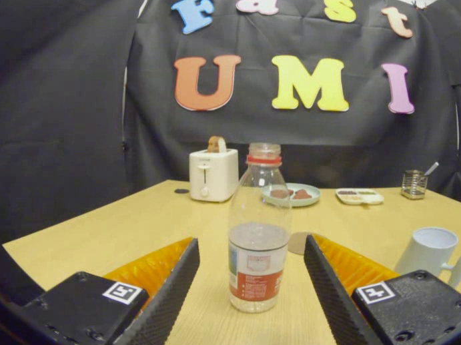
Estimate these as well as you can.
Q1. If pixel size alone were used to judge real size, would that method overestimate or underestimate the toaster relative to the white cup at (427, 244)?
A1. underestimate

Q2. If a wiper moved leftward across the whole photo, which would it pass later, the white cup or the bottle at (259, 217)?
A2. the bottle

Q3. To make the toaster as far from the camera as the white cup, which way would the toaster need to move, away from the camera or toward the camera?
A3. toward the camera

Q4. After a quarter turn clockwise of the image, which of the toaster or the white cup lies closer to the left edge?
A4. the white cup

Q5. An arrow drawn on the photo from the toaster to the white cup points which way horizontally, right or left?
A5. right

